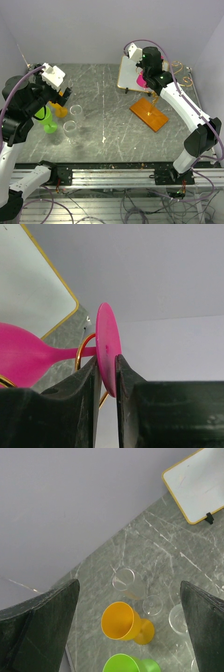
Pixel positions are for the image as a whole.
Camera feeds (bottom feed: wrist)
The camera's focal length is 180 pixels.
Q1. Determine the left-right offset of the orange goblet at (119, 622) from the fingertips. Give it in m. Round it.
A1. Left 0.03 m.

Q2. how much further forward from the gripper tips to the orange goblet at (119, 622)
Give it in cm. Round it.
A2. Approx. 10 cm.

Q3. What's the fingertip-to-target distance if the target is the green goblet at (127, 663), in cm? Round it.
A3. Approx. 34 cm.

